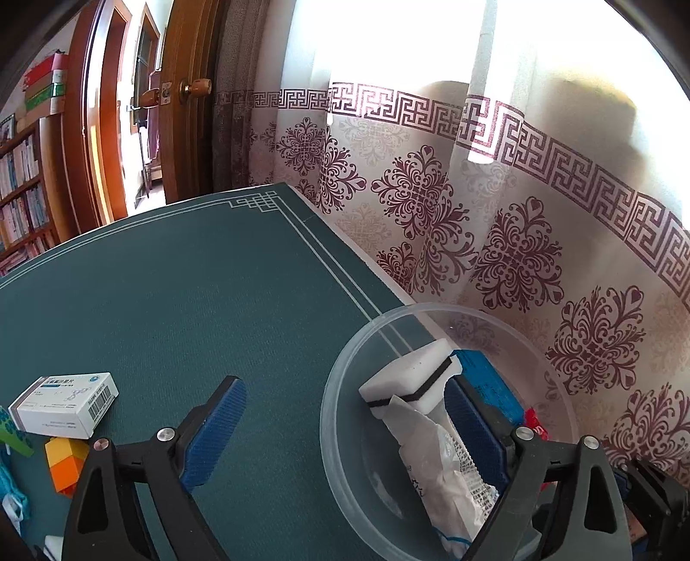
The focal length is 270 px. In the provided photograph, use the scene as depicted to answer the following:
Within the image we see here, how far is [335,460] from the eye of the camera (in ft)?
0.41

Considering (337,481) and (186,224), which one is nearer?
(337,481)

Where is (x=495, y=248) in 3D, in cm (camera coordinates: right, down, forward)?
(16.5, -6.1, 25.8)

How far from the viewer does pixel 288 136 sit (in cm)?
50.3

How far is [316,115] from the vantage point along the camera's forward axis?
483 millimetres

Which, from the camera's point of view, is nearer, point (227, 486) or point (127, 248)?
point (227, 486)

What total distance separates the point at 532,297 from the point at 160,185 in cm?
351.8

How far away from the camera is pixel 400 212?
38.4 cm

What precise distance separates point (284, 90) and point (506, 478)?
658 mm

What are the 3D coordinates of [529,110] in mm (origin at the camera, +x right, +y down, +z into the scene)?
(166, -176, 150)

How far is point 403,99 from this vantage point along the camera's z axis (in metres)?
0.26

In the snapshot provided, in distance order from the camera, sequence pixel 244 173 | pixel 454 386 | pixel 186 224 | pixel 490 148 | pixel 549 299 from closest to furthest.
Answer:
pixel 454 386 → pixel 490 148 → pixel 549 299 → pixel 186 224 → pixel 244 173

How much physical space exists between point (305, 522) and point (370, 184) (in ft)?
1.25

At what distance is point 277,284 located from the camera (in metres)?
0.26

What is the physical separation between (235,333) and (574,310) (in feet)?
1.04

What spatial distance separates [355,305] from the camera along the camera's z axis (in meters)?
0.26

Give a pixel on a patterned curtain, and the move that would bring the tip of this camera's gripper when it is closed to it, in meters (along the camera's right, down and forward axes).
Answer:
(517, 241), offset (0.186, -0.102, 0.110)

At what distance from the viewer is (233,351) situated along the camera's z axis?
201mm
